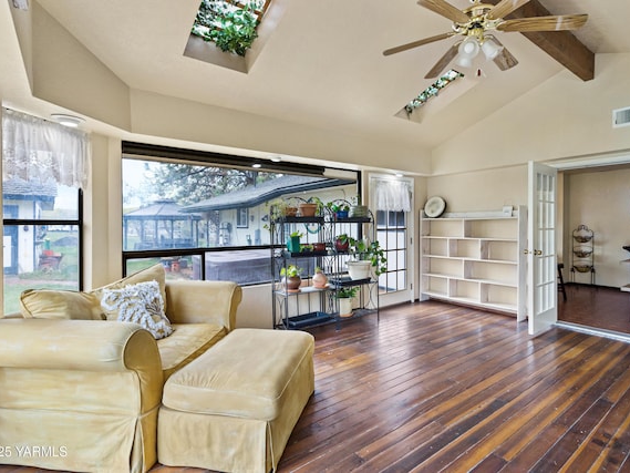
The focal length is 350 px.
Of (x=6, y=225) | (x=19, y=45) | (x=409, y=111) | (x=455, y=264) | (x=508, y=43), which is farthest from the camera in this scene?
(x=455, y=264)

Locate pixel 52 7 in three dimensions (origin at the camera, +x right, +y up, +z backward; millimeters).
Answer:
(-1567, 1372, -2126)

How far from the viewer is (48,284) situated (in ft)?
9.04

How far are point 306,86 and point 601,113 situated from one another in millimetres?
3283

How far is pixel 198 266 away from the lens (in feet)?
12.0

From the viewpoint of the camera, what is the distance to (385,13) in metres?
2.73

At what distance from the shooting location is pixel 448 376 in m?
2.89

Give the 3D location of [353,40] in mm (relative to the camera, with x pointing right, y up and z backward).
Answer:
(330, 1659, -2928)

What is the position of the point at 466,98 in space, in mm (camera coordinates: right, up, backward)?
(1886, 1719, -4252)

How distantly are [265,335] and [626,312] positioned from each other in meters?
5.24

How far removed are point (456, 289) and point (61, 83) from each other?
527 cm

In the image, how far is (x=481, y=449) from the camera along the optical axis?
1957 mm

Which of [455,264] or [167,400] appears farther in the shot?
[455,264]

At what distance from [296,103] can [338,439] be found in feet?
9.88

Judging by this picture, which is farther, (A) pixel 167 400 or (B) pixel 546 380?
(B) pixel 546 380

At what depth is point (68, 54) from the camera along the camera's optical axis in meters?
2.33

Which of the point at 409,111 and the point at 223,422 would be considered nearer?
the point at 223,422

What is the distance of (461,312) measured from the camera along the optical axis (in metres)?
4.92

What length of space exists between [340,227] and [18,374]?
11.8 feet

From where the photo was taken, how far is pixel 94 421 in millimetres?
1848

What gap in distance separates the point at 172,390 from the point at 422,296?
4566 millimetres

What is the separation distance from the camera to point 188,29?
249 cm

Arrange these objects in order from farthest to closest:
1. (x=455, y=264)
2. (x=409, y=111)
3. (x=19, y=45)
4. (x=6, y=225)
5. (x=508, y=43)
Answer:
1. (x=455, y=264)
2. (x=409, y=111)
3. (x=508, y=43)
4. (x=6, y=225)
5. (x=19, y=45)
